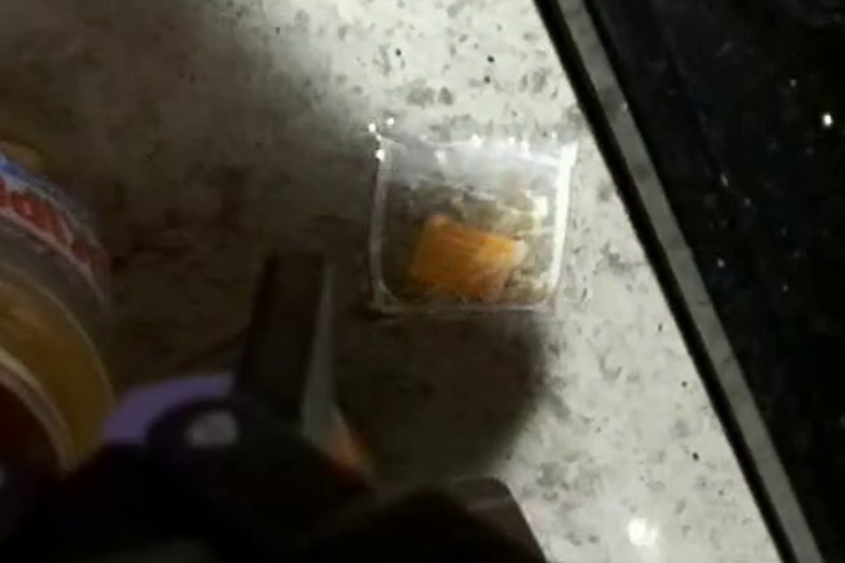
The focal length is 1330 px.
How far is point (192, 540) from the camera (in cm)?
10.9
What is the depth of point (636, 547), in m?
0.535
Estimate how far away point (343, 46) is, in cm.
44.6
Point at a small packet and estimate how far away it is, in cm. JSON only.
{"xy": [468, 221], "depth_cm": 47.4}
